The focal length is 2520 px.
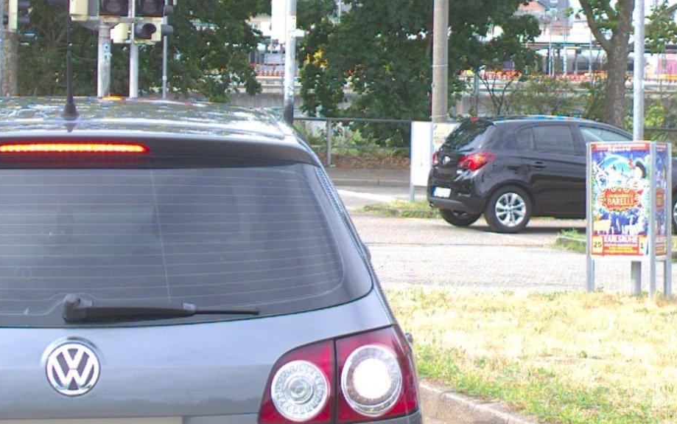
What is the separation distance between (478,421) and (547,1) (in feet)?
120

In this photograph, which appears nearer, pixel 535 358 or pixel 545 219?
pixel 535 358

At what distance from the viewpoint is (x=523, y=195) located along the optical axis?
31687 millimetres

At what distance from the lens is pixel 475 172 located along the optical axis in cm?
3143

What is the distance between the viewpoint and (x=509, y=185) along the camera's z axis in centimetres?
3164

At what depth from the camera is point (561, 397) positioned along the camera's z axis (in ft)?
40.2

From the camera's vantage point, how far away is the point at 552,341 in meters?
15.7

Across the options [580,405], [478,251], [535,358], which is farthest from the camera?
[478,251]

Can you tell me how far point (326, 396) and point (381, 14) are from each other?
41.8 m

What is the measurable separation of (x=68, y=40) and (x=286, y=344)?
41362mm

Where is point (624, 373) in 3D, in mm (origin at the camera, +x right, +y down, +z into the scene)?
(1512, 848, 13351)

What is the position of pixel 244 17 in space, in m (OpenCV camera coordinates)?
(-1.77, -3.65, 47.73)

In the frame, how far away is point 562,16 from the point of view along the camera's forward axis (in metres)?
47.9

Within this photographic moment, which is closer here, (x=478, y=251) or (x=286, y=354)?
(x=286, y=354)

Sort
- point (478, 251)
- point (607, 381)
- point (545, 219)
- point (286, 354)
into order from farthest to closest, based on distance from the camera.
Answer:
point (545, 219), point (478, 251), point (607, 381), point (286, 354)

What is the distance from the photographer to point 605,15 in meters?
50.2

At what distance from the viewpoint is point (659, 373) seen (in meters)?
13.5

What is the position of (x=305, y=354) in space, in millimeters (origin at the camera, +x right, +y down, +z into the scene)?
(-73, 308, 5508)

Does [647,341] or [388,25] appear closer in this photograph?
[647,341]

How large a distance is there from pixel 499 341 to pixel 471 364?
4.61ft

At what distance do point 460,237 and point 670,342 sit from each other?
49.9 feet

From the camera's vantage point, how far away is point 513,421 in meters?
11.7

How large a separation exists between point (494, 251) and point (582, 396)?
1611 cm
